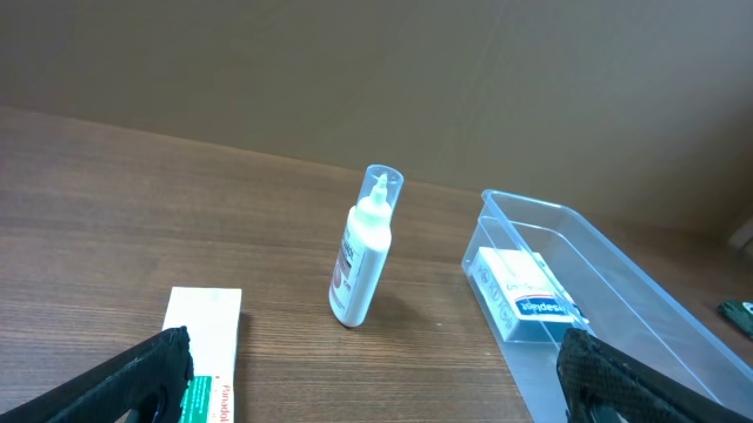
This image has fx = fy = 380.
remaining fingertip advance to the container near (639, 321)? No need to be exact. Write numbers in words.
two hundred three millimetres

The small white bottle closer than 90 millimetres to the fingertips?
no

Which way is the container near (639, 321) from the gripper, left or right?
right

